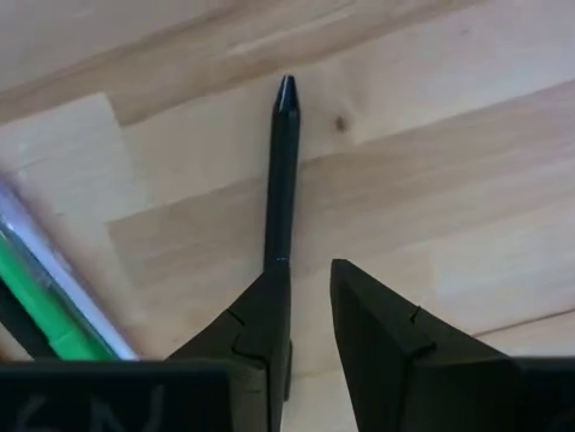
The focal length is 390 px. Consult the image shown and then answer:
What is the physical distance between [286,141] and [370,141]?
3.0 cm

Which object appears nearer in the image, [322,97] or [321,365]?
[322,97]

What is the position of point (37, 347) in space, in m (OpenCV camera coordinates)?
(-0.099, 0.052, 0.152)

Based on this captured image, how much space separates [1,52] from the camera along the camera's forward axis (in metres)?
0.124

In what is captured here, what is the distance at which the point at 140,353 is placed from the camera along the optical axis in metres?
0.162

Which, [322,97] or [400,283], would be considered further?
[400,283]

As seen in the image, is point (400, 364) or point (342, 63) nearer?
point (400, 364)

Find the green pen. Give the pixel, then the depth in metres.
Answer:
(14, 270), 0.140 metres

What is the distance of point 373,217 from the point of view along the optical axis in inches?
5.86

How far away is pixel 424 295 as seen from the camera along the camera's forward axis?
161mm

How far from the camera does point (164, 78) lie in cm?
12.9

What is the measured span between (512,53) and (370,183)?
0.063 m

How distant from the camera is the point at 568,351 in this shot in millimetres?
173

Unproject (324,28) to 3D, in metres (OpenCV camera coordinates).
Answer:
(0.012, -0.061, 0.127)

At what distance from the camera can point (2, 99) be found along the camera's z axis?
129 mm

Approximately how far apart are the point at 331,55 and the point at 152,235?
0.298 feet

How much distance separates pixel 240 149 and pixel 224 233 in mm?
32

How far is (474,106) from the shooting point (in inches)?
5.41
